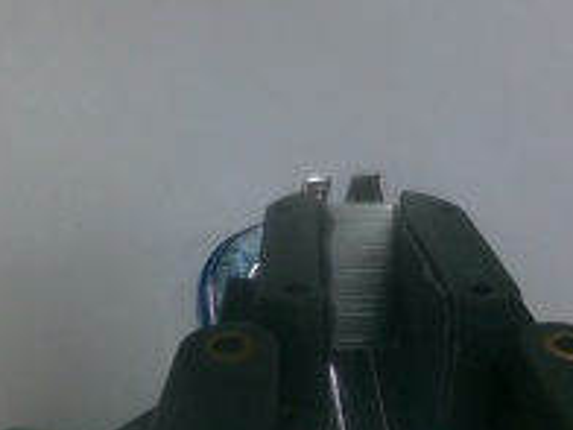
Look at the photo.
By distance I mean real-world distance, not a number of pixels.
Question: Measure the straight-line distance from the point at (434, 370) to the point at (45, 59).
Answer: 0.144 metres

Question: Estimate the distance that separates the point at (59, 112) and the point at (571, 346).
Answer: 0.141 metres

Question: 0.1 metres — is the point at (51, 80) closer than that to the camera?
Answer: no

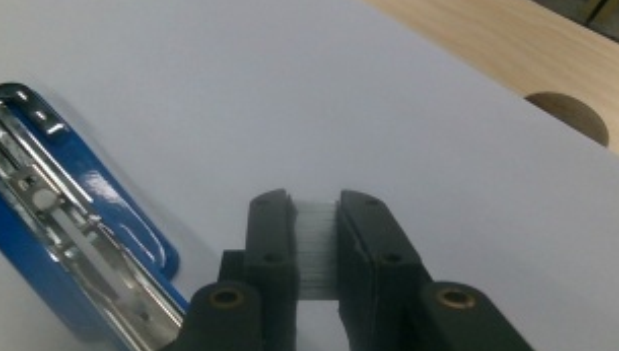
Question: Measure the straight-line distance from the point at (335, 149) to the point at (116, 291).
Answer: 0.117 metres

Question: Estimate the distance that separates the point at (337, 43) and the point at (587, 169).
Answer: 0.137 metres

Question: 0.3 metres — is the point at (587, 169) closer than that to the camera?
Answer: yes

